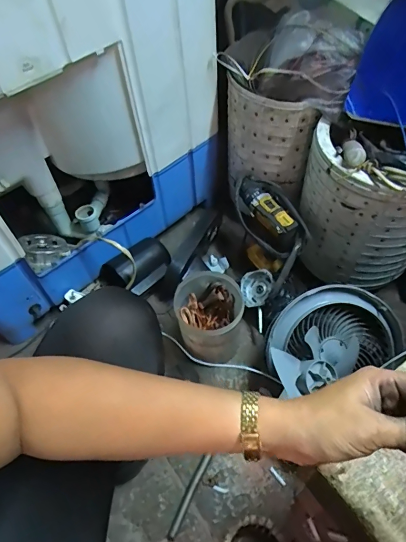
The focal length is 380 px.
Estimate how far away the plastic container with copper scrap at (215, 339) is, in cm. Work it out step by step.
Edges: (208, 271), (209, 362)
True size ≈ 18.9 cm
Size in the image = √((209 - 208)² + (362 - 271)²) = 91 px
Depth = focal length × true size / size in the image = 380 × 18.9 / 91 = 78.9 cm
